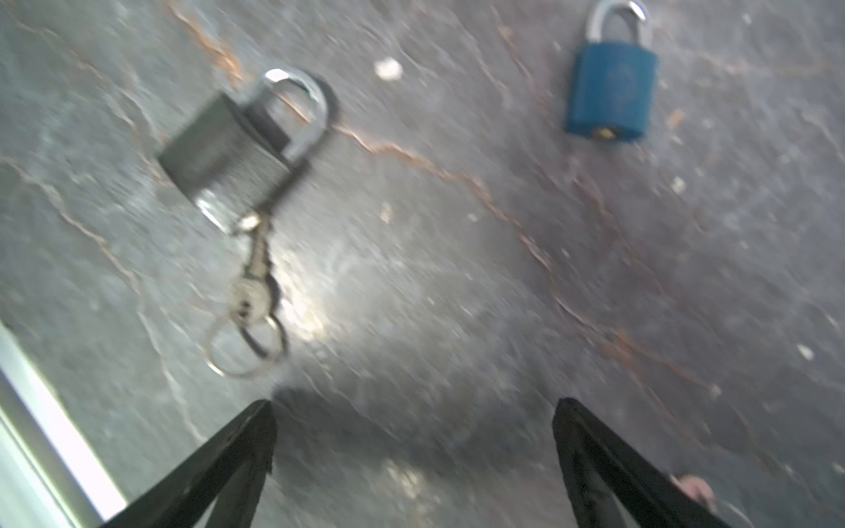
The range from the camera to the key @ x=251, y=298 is 0.100 m.
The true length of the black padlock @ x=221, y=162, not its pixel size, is 0.051 m.
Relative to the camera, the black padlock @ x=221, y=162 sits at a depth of 0.088 m.
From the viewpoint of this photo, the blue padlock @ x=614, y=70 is 0.091 m away.
